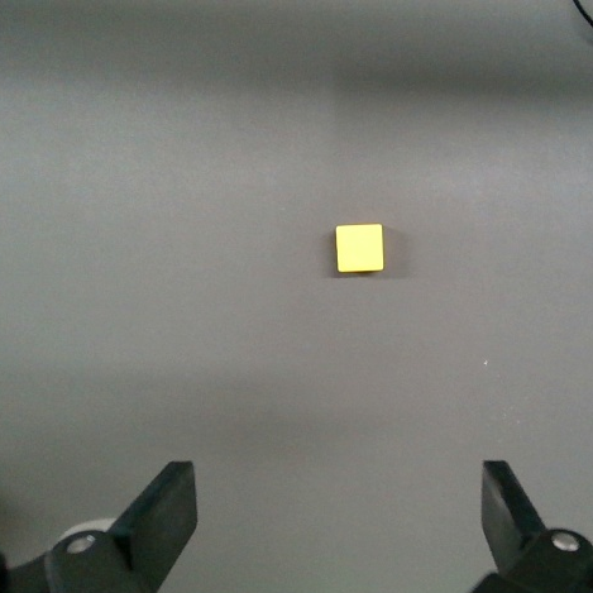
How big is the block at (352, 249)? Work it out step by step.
Actual size ≈ 5.4 cm
Edge pixels: (335, 250), (385, 248)
Size in the image = √((385 - 335)² + (250 - 248)²) = 50 px
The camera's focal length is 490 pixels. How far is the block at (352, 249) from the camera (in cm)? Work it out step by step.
Depth = focal length · actual size / size in the image = 490 · 5.4 / 50 = 52.9 cm
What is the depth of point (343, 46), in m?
0.555
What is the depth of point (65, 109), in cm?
57.9
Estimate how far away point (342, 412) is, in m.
0.621
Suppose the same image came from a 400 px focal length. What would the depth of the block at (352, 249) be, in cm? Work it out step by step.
Depth = focal length · actual size / size in the image = 400 · 5.4 / 50 = 43.2 cm
